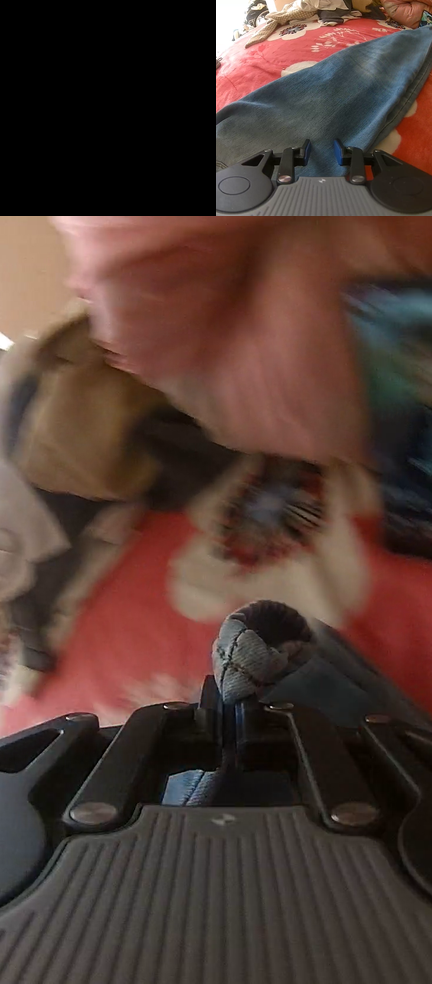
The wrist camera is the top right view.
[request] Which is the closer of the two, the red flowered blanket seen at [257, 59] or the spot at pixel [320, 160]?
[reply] The spot at pixel [320, 160].
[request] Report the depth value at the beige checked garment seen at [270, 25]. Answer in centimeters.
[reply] 47.7 centimeters.
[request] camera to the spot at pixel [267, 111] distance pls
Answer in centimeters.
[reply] It's 16.5 centimeters away.
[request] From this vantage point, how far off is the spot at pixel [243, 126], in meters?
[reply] Approximately 0.148 meters.
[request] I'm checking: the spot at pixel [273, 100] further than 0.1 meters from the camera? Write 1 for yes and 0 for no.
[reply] 1
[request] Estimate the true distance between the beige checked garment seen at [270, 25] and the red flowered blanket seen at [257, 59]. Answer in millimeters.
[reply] That's roughly 309 millimeters.
